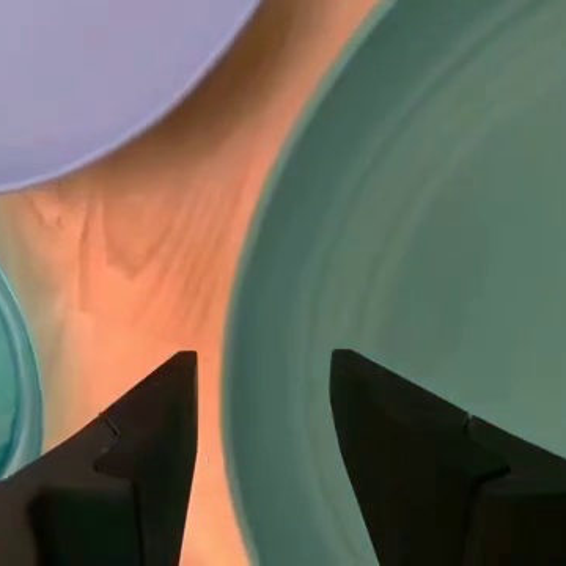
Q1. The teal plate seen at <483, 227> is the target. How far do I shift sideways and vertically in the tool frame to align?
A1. 61 millimetres right, 25 millimetres up

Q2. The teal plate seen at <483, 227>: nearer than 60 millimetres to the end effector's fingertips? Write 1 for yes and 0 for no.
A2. 0

